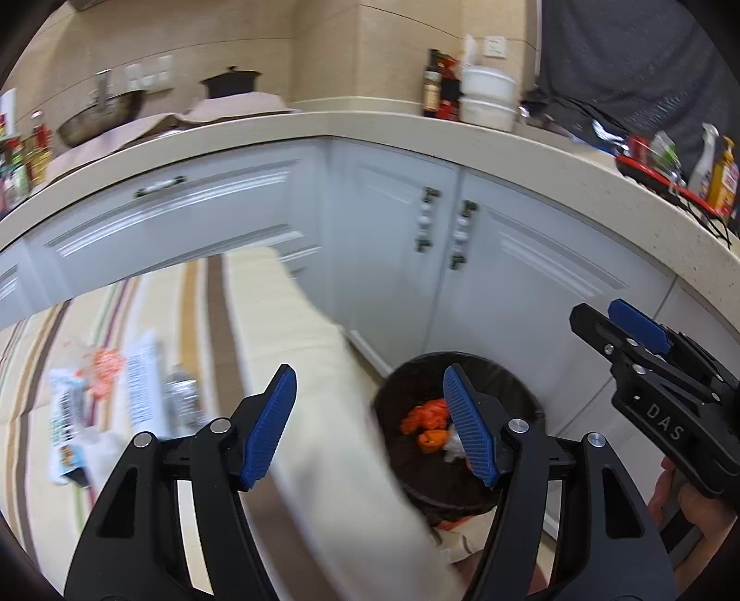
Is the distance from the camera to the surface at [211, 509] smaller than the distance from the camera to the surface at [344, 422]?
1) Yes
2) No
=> 1
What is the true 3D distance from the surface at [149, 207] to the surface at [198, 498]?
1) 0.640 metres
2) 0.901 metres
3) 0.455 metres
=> 1
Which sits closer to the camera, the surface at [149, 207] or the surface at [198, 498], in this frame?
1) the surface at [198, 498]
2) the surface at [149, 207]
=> 1
